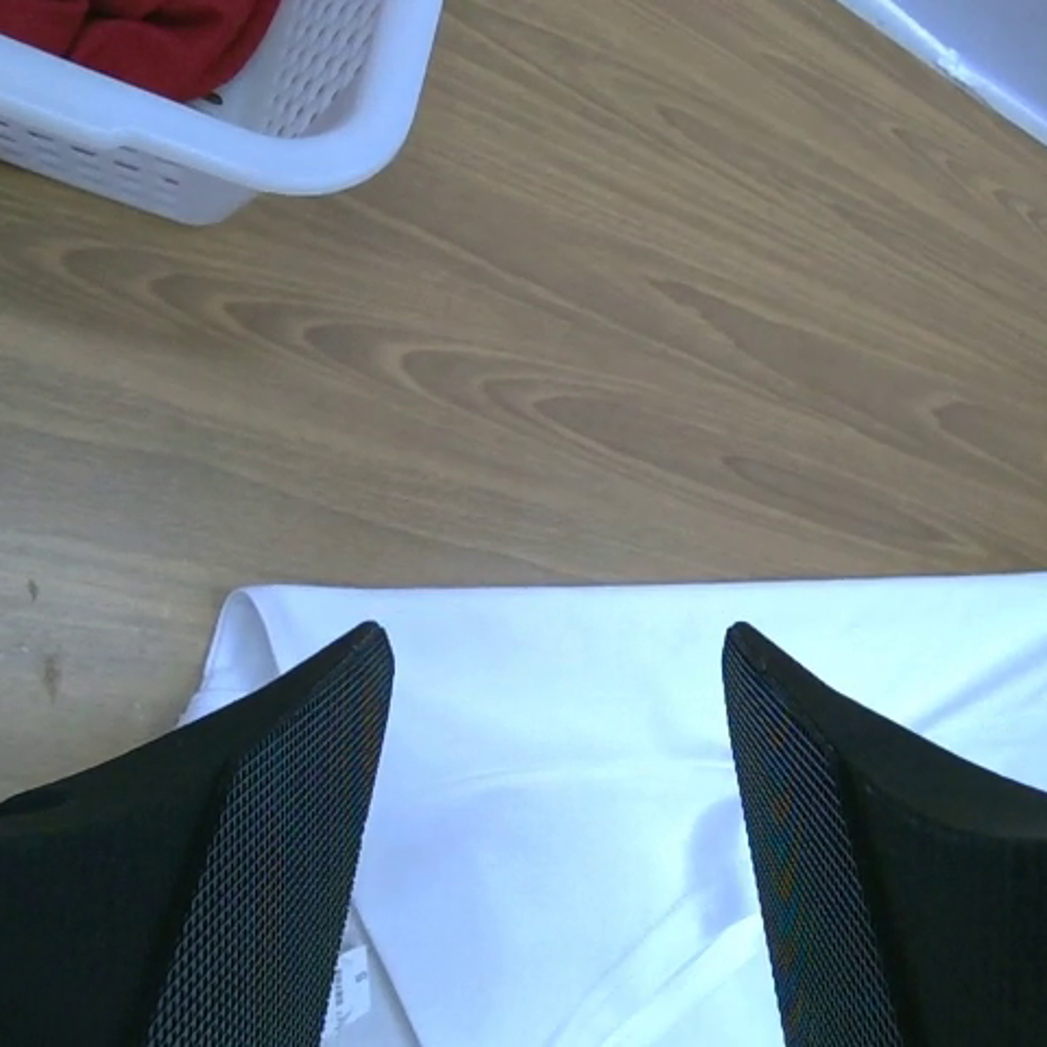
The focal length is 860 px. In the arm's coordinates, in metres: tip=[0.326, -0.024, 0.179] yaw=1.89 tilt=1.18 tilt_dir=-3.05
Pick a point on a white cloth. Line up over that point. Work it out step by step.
White cloth: at (555, 893)
Spot straight below the gripper: (332, 692)
Error right in the image: about 0.087 m
Error up in the image: about -0.070 m
Image right, in the arm's axes = (cos(yaw), sin(yaw)) = (cos(1.89), sin(1.89)) = (-0.314, 0.949)
Image up, in the arm's axes = (-sin(yaw), cos(yaw)) = (-0.949, -0.314)
Move = error right * image right + error up * image up = 0.087 * (-0.314, 0.949) + (-0.070) * (-0.949, -0.314) = (0.039, 0.105) m
Goal = tip + move = (0.326, -0.024) + (0.039, 0.105) = (0.365, 0.081) m
Distance to move = sqrt(0.039^2 + 0.105^2) = 0.112 m
Lined up before the move (within 0.02 m)? 0.112 >= 0.02, so no
